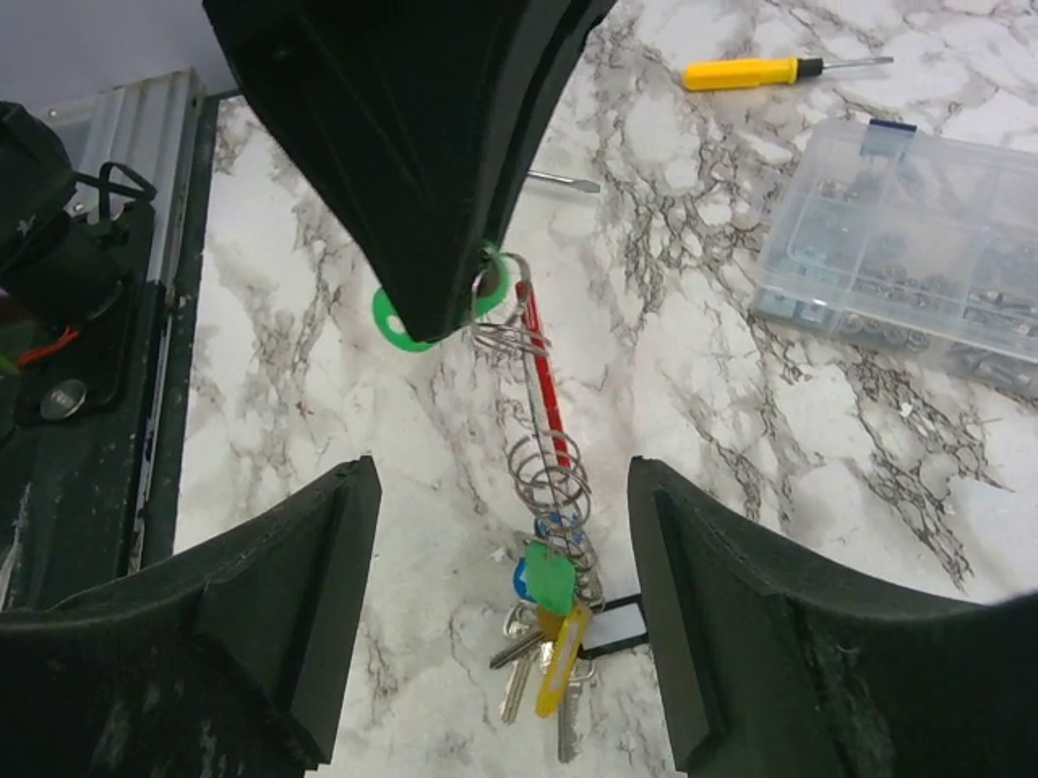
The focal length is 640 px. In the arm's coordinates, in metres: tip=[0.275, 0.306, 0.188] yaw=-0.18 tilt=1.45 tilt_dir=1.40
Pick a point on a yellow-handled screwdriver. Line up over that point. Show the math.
Yellow-handled screwdriver: pixel (730, 73)
Spot straight below the gripper: (553, 635)
Error right in the picture ≈ 0.147 m
Error up in the picture ≈ 0.395 m
Picture right, in the arm's axes = (cos(yaw), sin(yaw)) = (cos(-0.18), sin(-0.18)) = (0.984, -0.179)
Picture up, in the arm's axes = (-sin(yaw), cos(yaw)) = (0.179, 0.984)
Move = error right × picture right + error up × picture up = 0.147 × (0.984, -0.179) + 0.395 × (0.179, 0.984) = (0.215, 0.362) m
New position = tip + move = (0.275, 0.306) + (0.215, 0.362) = (0.490, 0.668) m
Length of the move = √(0.215² + 0.362²) = 0.421 m
Lined up to begin with (within 0.02 m)? 0.421 ≥ 0.02, so no
